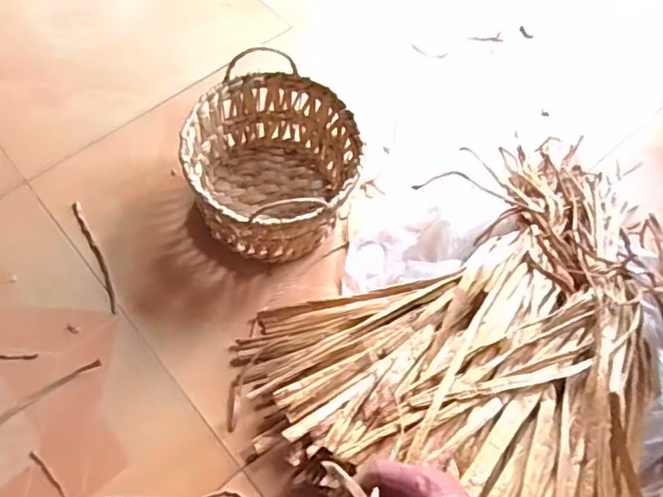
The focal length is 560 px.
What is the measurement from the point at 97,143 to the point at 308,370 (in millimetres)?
549

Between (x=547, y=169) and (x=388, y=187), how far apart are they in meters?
0.27

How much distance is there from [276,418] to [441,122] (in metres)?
0.62

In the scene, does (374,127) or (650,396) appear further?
(374,127)

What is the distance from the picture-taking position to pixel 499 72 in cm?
113.9

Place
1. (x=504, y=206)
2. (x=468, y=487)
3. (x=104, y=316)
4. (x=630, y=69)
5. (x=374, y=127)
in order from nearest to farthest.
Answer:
1. (x=468, y=487)
2. (x=104, y=316)
3. (x=504, y=206)
4. (x=374, y=127)
5. (x=630, y=69)

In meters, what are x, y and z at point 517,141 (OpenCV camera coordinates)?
(0.332, -0.194, 1.069)

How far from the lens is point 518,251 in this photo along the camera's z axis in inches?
34.17

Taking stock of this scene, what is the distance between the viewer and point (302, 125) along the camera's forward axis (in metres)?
0.93

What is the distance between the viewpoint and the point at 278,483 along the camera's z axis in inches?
29.62

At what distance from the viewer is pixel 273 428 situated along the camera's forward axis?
2.521ft

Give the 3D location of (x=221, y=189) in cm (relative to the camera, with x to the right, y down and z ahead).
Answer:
(-18.6, -9.8, 93.1)

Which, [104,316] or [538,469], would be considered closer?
[538,469]

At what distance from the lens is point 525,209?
0.93m

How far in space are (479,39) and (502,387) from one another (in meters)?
0.73

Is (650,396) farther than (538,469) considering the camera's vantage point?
Yes

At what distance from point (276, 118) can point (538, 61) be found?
56.4 cm

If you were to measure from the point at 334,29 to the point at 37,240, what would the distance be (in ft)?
2.40

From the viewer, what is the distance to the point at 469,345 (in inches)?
31.00

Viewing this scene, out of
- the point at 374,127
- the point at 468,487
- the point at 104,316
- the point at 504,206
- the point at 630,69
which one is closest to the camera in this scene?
the point at 468,487

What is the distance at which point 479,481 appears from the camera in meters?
0.69

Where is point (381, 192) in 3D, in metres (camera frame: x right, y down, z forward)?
(0.084, -0.097, 0.986)

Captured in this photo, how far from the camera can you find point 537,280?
0.84 metres
